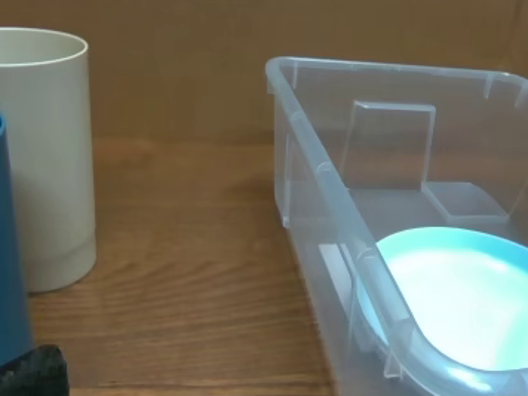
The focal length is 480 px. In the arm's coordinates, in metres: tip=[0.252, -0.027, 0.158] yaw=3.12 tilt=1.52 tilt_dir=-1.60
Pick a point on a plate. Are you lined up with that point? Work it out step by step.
Plate: pixel (500, 301)
Where the gripper would land if lowered vertically: below the image
Gap right in the image ≈ 0.164 m
Gap up in the image ≈ 0.212 m
Image right, in the arm's axes = (cos(yaw), sin(yaw)) = (cos(3.12), sin(3.12)) = (-1.000, 0.022)
Image up, in the arm's axes = (-sin(yaw), cos(yaw)) = (-0.022, -1.000)
Move = gap right · image right + gap up · image up = 0.164 · (-1.000, 0.022) + 0.212 · (-0.022, -1.000) = (-0.169, -0.208) m
Goal = tip + move = (0.252, -0.027) + (-0.169, -0.208) = (0.083, -0.235) m
Distance to move = √((-0.169)² + (-0.208)²) = 0.268 m
Lined up (within 0.02 m)? 0.268 ≥ 0.02, so no
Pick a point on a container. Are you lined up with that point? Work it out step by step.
Container: pixel (426, 76)
Where the gripper would land if lowered vertically: below the image
Gap right in the image ≈ 0.117 m
Gap up in the image ≈ 0.390 m
Image right, in the arm's axes = (cos(yaw), sin(yaw)) = (cos(3.12), sin(3.12)) = (-1.000, 0.022)
Image up, in the arm's axes = (-sin(yaw), cos(yaw)) = (-0.022, -1.000)
Move = gap right · image right + gap up · image up = 0.117 · (-1.000, 0.022) + 0.390 · (-0.022, -1.000) = (-0.126, -0.387) m
Goal = tip + move = (0.252, -0.027) + (-0.126, -0.387) = (0.126, -0.414) m
Distance to move = √((-0.126)² + (-0.387)²) = 0.407 m
Lined up (within 0.02 m)? 0.407 ≥ 0.02, so no
